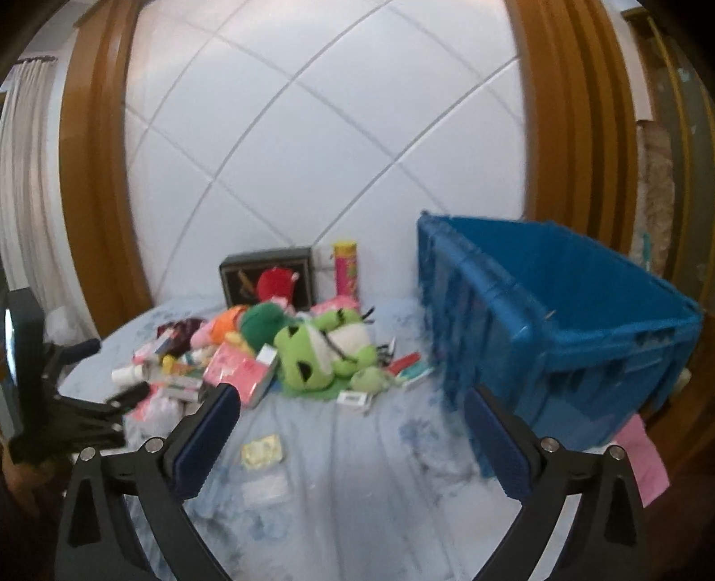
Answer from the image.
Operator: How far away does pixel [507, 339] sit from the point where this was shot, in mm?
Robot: I'd estimate 212 mm.
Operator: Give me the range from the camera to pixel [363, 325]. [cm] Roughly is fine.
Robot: 59 cm, roughly.
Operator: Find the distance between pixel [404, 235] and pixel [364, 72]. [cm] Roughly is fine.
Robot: I get 55 cm.
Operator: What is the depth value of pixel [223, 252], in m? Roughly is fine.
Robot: Estimated at 0.91 m.
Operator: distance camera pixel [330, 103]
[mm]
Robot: 699 mm, roughly.
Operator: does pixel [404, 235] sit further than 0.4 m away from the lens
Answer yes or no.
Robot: yes
